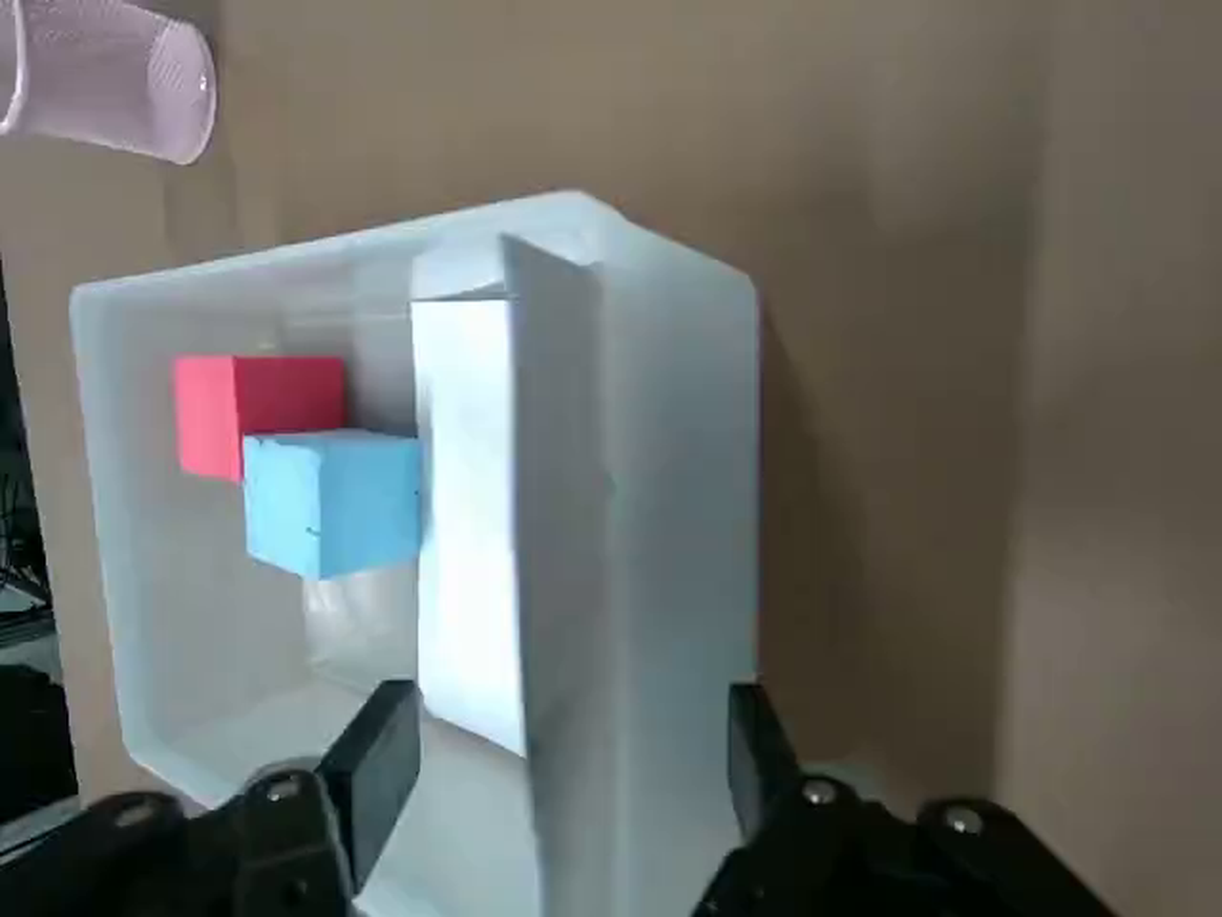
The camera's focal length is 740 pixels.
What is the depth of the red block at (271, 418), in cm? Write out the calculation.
Physical size ≈ 8.6 cm
Endpoints: (176, 418), (348, 418)
Apparent size = 348 - 176 = 172 px
Depth = focal length · physical size / apparent size = 740 · 8.6 / 172 = 37.0 cm
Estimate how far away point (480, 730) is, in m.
0.372
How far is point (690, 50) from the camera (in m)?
0.266
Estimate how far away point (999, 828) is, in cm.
9.4
